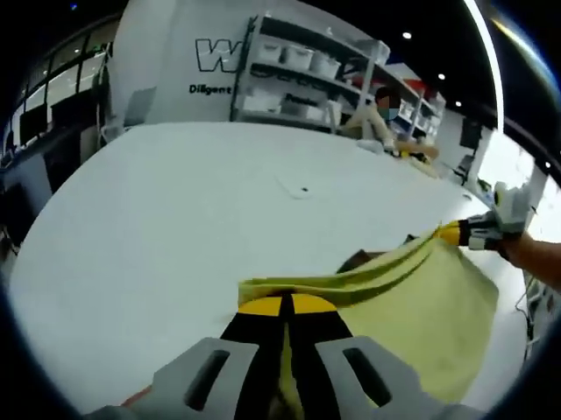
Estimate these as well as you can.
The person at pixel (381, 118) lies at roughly 1115 mm from the camera.
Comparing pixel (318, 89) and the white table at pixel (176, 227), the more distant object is pixel (318, 89).
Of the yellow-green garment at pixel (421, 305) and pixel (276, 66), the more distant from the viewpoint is pixel (276, 66).
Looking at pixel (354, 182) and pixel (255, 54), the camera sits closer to pixel (354, 182).
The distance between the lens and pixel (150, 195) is 205 mm.
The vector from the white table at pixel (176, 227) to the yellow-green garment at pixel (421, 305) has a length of 255 mm.
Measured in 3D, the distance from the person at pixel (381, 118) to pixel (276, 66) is 1112 mm.
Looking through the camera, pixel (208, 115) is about 1952 mm away.
